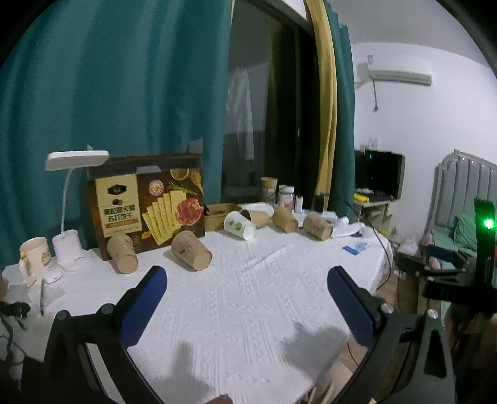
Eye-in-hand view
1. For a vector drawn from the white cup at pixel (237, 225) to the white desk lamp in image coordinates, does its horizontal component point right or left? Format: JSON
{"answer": "left"}
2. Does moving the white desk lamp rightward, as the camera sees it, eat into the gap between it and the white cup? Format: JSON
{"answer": "yes"}
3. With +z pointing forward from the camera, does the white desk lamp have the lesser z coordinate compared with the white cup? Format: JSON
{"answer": "yes"}
